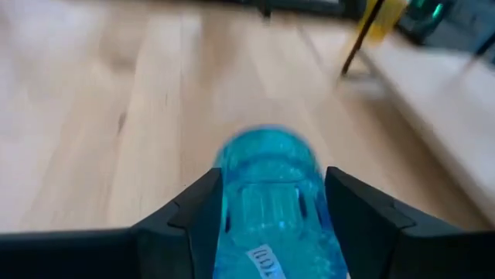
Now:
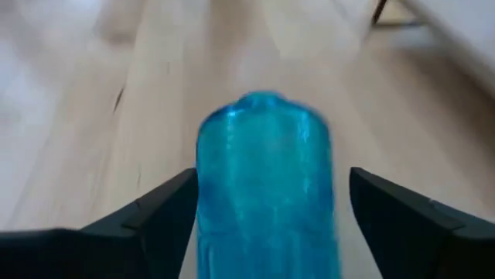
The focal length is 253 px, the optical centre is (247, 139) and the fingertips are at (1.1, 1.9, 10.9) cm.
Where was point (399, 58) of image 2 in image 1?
[360, 104]
